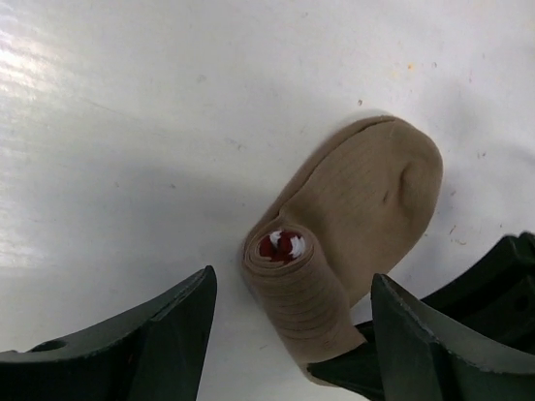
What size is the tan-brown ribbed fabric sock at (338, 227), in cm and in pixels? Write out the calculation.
True size ~ 13.6 cm
Opposite edges: (280, 336), (397, 119)
Apparent size = sqrt((397 - 280)**2 + (336 - 119)**2) = 247 px
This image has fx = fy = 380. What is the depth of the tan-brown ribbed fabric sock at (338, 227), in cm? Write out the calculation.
Distance from the camera = focal length * true size / apparent size = 380 * 13.6 / 247 = 20.9 cm
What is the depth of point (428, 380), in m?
0.079
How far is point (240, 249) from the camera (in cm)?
18.9
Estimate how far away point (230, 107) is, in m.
0.172
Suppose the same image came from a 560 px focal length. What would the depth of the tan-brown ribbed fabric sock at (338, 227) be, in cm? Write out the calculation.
Distance from the camera = focal length * true size / apparent size = 560 * 13.6 / 247 = 30.8 cm
